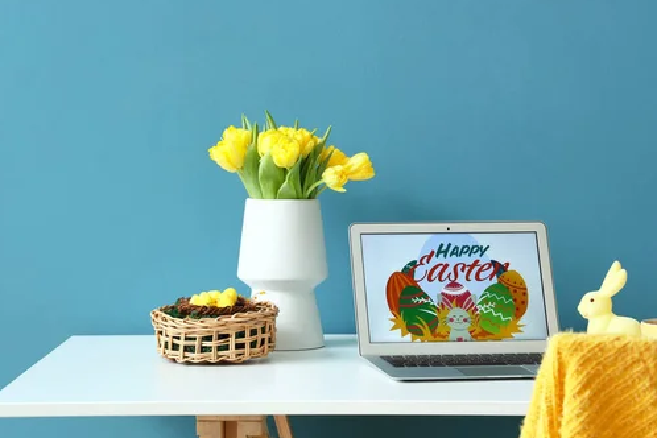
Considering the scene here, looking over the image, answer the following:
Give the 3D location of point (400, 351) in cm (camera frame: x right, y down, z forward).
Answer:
(11, 20, 152)

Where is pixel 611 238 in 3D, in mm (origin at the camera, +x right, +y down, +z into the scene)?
(512, 35, 1802)

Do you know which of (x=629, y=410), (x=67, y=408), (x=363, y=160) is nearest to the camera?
(x=629, y=410)

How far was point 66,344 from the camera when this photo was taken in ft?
5.46

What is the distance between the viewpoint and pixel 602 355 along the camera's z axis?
700 millimetres

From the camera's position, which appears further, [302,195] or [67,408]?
[302,195]

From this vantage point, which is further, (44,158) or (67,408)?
(44,158)

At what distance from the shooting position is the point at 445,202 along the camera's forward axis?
1795mm

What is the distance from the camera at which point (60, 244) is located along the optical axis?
1786 millimetres

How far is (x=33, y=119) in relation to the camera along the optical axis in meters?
1.78

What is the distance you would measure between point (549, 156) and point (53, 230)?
2.97 ft

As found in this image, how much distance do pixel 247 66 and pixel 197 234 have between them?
31 cm

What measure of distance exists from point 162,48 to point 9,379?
66cm

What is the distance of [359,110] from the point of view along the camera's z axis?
5.85ft

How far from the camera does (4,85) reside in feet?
5.81

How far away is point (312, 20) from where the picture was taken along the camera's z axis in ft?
5.82

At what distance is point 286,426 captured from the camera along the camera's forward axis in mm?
1624

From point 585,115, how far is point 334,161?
19.3 inches

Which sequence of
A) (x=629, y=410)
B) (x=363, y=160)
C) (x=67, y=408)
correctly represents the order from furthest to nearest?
(x=363, y=160) > (x=67, y=408) > (x=629, y=410)

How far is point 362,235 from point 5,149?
2.22 ft

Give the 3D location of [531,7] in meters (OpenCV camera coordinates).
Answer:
(0.36, -0.38, 1.78)

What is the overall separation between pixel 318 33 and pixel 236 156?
327 millimetres
